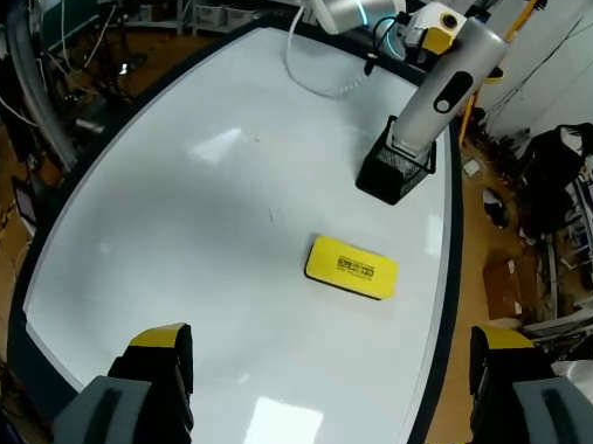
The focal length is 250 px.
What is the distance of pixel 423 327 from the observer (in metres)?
0.28

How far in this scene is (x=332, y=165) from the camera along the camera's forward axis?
36.7 centimetres

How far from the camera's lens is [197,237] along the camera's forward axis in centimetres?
28.6

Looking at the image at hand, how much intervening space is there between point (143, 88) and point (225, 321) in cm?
193.5

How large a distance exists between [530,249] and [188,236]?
248.8 cm

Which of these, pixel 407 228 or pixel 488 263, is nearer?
pixel 407 228

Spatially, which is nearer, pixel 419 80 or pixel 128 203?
pixel 128 203

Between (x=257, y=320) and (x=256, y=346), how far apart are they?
1.16 inches

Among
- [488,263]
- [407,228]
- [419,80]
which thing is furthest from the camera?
[488,263]

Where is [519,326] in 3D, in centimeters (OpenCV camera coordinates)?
(161.4, 79.7, 113.2)

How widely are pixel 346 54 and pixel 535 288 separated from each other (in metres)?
1.75

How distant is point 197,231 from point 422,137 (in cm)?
29.2

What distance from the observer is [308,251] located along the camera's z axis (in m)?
0.30

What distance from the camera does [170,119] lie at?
355 mm

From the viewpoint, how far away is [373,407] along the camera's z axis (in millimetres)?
227

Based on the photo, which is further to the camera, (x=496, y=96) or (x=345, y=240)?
(x=496, y=96)

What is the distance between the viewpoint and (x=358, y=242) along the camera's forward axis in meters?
0.32

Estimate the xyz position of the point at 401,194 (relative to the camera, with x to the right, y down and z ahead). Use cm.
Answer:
(15.8, -4.2, 34.6)

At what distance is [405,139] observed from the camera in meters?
0.26

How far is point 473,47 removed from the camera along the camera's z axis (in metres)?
0.14

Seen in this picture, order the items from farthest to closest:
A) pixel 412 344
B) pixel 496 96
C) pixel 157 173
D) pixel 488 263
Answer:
pixel 496 96, pixel 488 263, pixel 157 173, pixel 412 344

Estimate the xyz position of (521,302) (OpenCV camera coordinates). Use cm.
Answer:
(128.8, 48.2, 93.3)

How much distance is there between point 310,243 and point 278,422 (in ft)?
0.74
